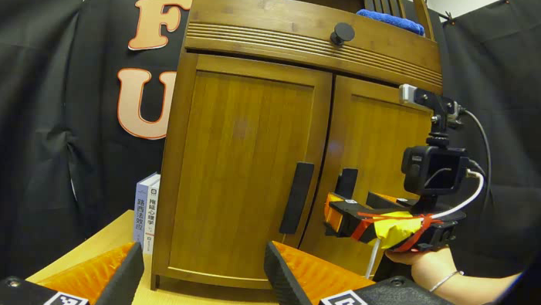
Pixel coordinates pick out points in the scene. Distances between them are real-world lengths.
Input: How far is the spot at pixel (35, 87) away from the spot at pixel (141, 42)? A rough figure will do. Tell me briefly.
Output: Around 22 inches.
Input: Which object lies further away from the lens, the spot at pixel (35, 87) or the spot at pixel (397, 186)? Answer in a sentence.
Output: My answer is the spot at pixel (35, 87).
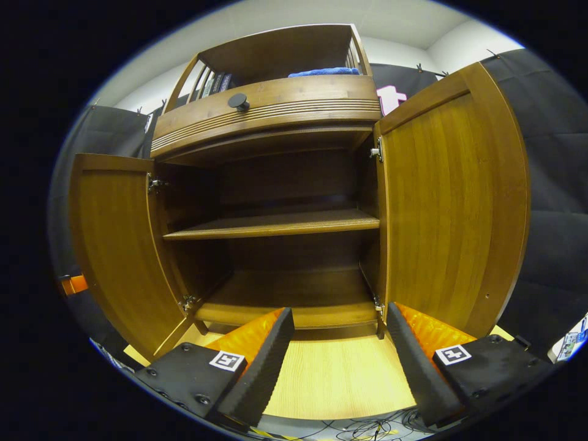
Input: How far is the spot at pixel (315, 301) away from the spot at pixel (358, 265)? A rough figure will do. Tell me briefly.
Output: Around 12 inches.
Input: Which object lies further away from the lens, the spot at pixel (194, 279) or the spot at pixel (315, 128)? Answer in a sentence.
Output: My answer is the spot at pixel (194, 279).
